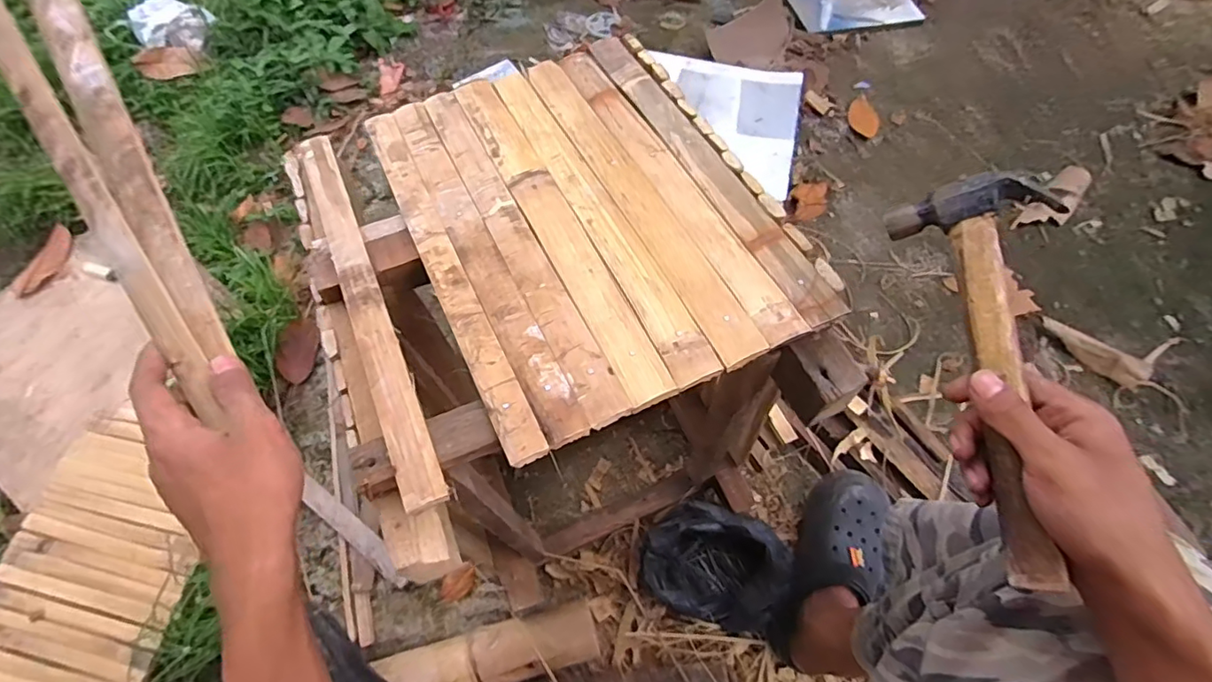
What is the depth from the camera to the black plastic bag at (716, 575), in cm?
76.9
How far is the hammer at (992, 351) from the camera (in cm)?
33.2
